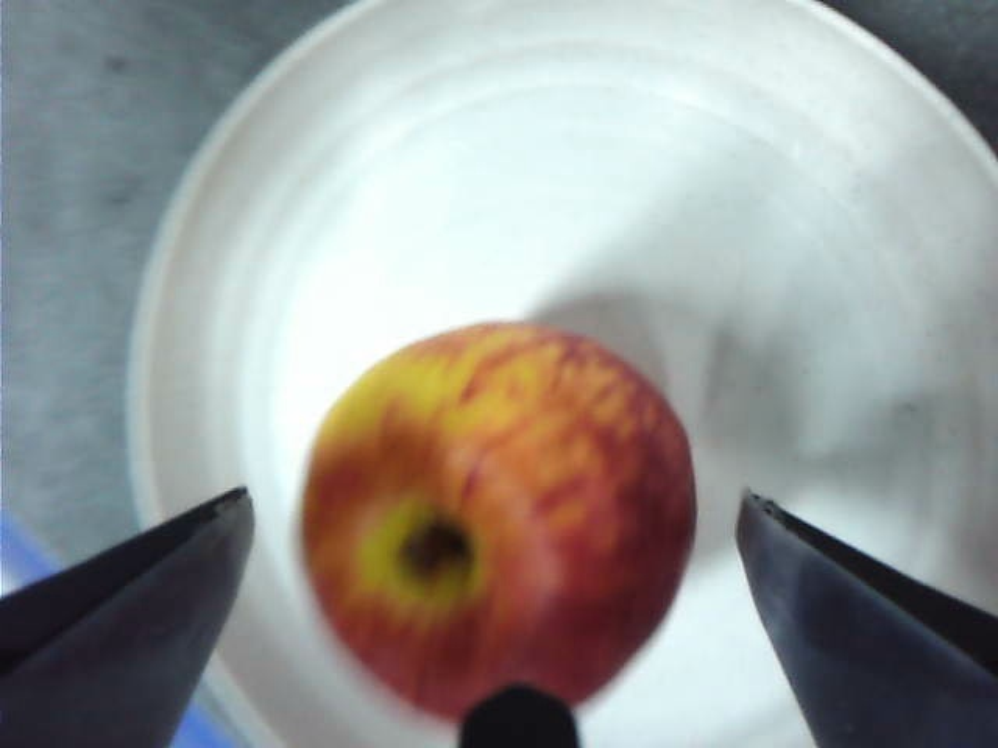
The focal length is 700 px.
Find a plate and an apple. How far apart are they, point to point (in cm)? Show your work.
Plate: pixel (470, 187), depth ≈ 16.9 cm
Apple: pixel (499, 516), depth ≈ 10.5 cm
Offset across the image ≈ 6.6 cm
Depth offset = 16.9 − 10.5 = 6.4 cm
Total distance = √(offset across the image² + depth offset²) = √(6.6² + 6.4²) = 9.2 cm
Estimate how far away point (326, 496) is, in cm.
11.8
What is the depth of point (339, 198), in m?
0.17
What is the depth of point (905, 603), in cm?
9.2
